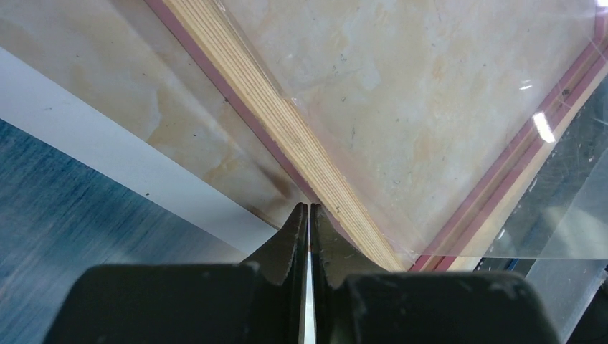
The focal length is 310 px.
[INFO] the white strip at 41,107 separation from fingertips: 4 in
